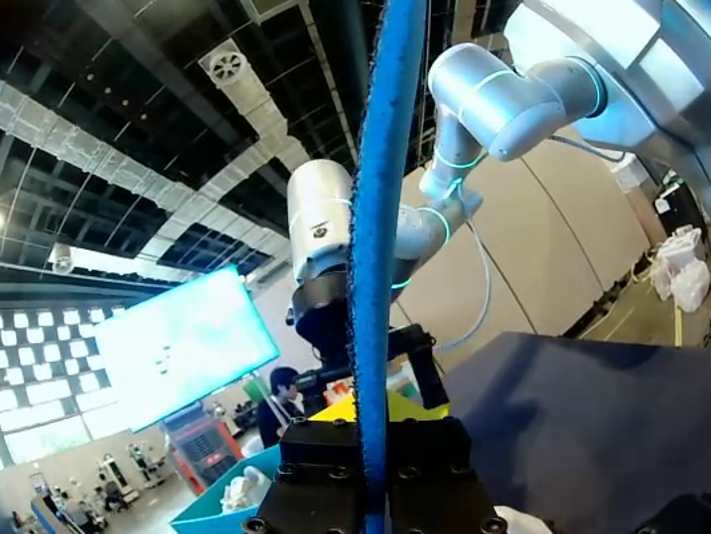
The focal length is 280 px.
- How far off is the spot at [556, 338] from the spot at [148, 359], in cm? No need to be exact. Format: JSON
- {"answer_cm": 179}
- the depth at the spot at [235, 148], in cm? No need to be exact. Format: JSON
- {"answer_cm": 486}
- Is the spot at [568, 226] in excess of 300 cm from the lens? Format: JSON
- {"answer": false}
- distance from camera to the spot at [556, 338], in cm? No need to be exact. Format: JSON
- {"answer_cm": 56}
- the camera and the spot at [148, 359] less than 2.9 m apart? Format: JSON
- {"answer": true}
